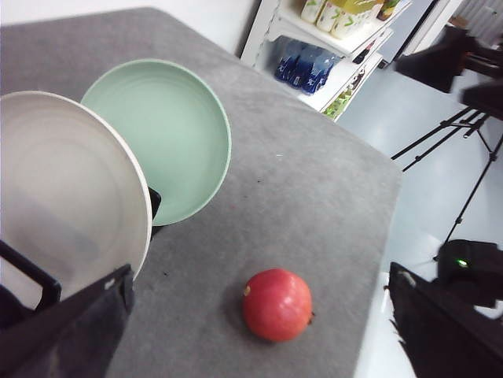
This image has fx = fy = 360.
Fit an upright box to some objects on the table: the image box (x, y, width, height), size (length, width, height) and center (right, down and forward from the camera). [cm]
red pomegranate: [243, 269, 71, 73]; [7.3, 6.9, 6.8]; [2.5, 14.1, 41.8] cm

